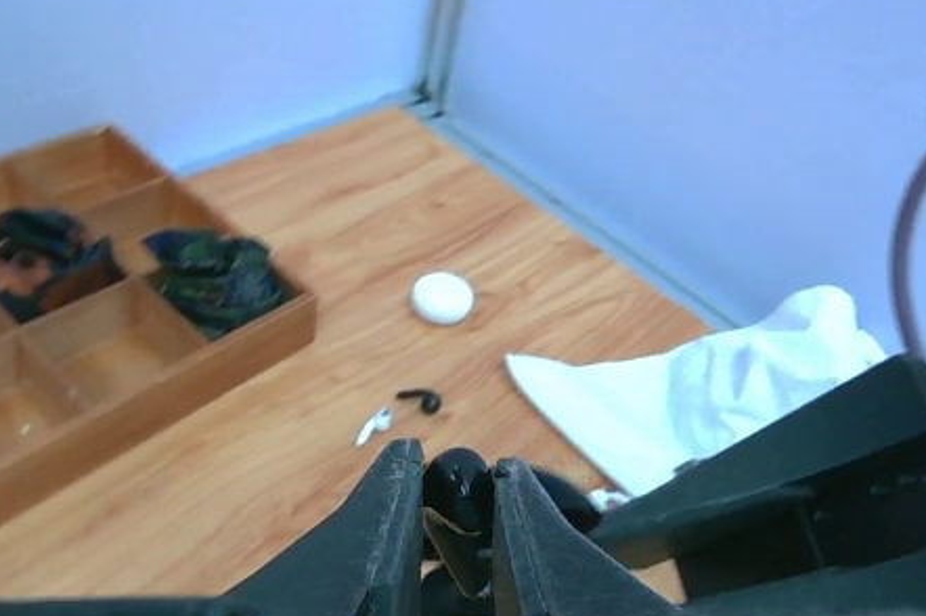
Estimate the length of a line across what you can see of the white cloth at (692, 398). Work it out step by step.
Real size ≈ 24.8 cm
Edge pixels: (559, 428), (882, 356)
Size in the image = √((882 − 559)² + (428 − 356)²) = 331 px
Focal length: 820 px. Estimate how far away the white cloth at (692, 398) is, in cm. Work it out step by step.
Distance = focal length × real size / size in the image = 820 × 24.8 / 331 = 61.4 cm
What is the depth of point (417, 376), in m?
0.61
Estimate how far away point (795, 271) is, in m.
0.75
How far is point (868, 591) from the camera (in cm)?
19.1
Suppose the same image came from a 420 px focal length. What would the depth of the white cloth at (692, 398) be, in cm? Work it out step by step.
Distance = focal length × real size / size in the image = 420 × 24.8 / 331 = 31.5 cm
